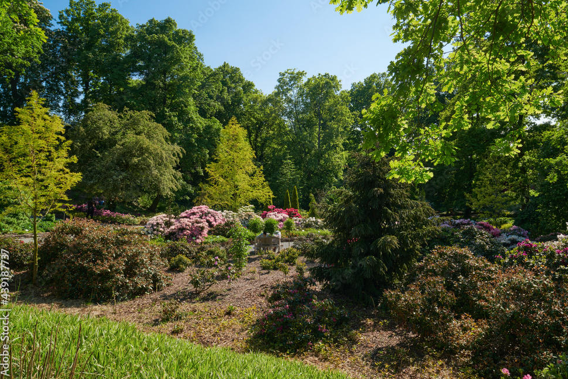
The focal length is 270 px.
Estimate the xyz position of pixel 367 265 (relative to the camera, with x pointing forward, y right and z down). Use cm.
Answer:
(602, 183, 166)

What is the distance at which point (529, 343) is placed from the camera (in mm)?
3284

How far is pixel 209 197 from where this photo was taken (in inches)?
836

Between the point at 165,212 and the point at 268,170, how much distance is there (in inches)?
521

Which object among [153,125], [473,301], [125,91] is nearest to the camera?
[473,301]

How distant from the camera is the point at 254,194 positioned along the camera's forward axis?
790 inches

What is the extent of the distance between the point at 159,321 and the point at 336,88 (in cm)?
2960

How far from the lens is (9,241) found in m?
8.44

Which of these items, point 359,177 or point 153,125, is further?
point 153,125

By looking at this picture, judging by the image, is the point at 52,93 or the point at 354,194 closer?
the point at 354,194

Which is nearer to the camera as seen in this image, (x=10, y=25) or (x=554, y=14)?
(x=554, y=14)

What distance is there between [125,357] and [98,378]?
1.16ft

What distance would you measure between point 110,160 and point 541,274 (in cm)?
2065

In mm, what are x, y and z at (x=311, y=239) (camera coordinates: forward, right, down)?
(11302, 1124, 2042)

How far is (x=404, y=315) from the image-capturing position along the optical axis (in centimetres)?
470

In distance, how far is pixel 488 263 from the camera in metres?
5.40

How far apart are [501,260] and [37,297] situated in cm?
1041

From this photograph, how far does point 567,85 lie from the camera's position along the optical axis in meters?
9.08

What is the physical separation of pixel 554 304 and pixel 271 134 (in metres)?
30.5

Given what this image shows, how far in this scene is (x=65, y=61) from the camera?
27.9m

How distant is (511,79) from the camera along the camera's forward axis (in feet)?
13.9

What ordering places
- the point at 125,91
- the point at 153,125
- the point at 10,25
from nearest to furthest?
the point at 10,25, the point at 153,125, the point at 125,91

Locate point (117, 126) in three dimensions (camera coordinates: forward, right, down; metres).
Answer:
(19.32, -11.76, -4.44)
